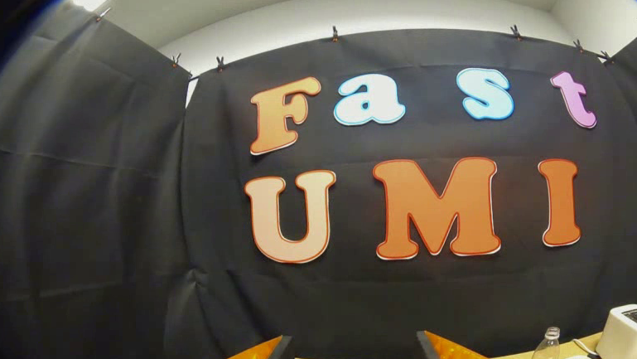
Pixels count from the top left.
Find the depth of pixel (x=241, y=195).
34.9 inches.
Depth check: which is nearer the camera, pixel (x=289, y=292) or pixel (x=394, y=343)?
Pixel (x=394, y=343).
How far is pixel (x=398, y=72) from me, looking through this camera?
33.1 inches.
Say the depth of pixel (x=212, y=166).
37.4 inches.
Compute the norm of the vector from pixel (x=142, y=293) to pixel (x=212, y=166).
22.4 inches.
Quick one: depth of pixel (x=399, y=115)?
31.0 inches.
